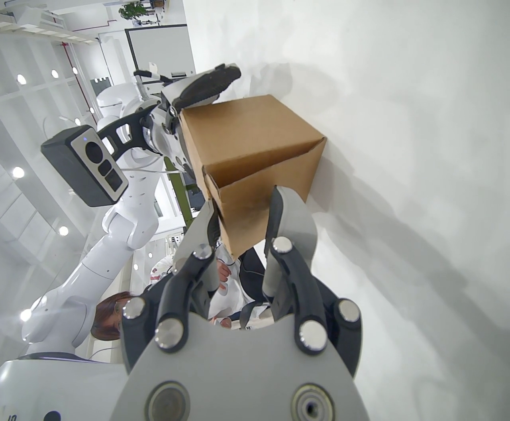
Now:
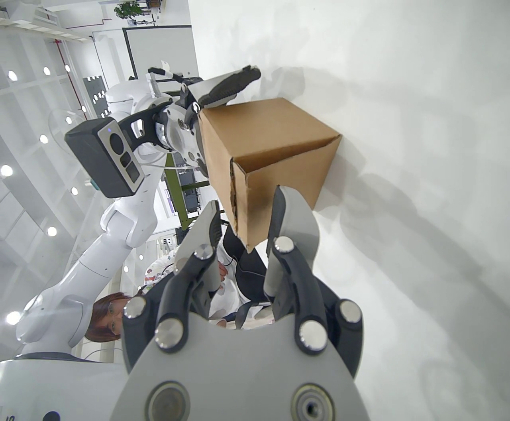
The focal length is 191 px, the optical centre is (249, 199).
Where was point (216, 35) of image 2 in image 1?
[209, 33]
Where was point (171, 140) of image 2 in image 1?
[157, 144]
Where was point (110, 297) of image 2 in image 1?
[116, 296]
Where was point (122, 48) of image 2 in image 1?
[126, 49]
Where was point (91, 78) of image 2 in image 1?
[98, 79]
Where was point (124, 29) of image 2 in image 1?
[126, 30]
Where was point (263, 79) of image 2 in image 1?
[252, 77]
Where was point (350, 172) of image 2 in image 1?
[339, 178]
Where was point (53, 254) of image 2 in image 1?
[65, 253]
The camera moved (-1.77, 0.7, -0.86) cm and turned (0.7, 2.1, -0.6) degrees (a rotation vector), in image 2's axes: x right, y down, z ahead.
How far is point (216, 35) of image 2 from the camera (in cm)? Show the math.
In image 1: (209, 33)
Lens distortion: too large to triangulate
Depth ≈ 28.3 cm
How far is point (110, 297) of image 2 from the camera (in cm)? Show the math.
In image 1: (116, 296)
Lens distortion: too large to triangulate
Depth ≈ 78.6 cm
